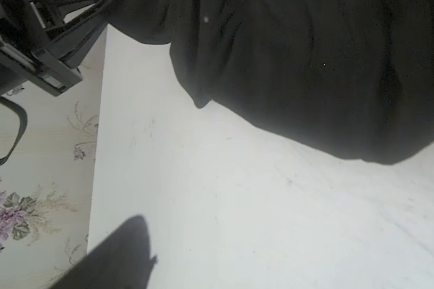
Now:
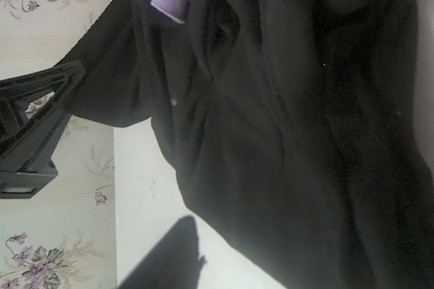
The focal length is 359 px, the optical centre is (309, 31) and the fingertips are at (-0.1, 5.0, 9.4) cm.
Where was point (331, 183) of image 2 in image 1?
[375, 32]
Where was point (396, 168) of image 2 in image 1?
[433, 20]
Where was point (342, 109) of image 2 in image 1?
out of view
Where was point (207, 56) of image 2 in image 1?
out of view
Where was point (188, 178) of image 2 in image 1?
[215, 80]
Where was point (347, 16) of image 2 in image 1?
out of view
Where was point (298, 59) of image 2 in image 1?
out of view
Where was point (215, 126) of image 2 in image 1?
[248, 32]
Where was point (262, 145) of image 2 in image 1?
[295, 39]
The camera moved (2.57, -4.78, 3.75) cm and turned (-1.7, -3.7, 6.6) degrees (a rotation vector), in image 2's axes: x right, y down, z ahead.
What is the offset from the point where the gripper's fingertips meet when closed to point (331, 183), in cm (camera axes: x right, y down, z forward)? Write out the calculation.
In image 1: (375, 32)
Lens distortion: small
Corrected for the turn = (375, 32) rotated by (1.7, 3.7, -6.6) degrees = (398, 12)
Shift in y = 12 - 183 = -171 px
Pixels from centre = 12 - 31 = -19 px
Depth = (focal length · move down - pixels from centre · move ahead) / shift = (359 · (-4.78) - (-19) · 3.75) / (-171) = (-1716.02 - (-71.25)) / (-171) = -1644.77 / (-171) = 9.6 cm
Right of the camera ≈ 0.6 cm
Down from the camera ≈ 3.8 cm
From the fingertips = (right, down, depth) - fingertips = (0.6, 3.8, 9.6) - (-0.1, 5.0, 9.4) = (0.7, -1.2, 0.2) cm
Between the fingers? maybe
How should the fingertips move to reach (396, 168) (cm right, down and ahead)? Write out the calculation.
In image 1: (433, 20)
Lens distortion: small
Corrected for the turn = (433, 20) rotated by (1.7, 3.7, -6.6) degrees = (457, -7)
Shift in y = -7 - 168 = -175 px
Pixels from centre = -7 - 31 = -38 px
Depth = (focal length · move down - pixels from centre · move ahead) / shift = (359 · (-4.78) - (-38) · 3.75) / (-175) = (-1716.02 - (-142.5)) / (-175) = -1573.52 / (-175) = 9.0 cm
Right of the camera ≈ 2.2 cm
Down from the camera ≈ 3.2 cm
From the fingertips = (right, down, depth) - fingertips = (2.2, 3.2, 9.0) - (-0.1, 5.0, 9.4) = (2.3, -1.8, -0.4) cm
Between the fingers? no
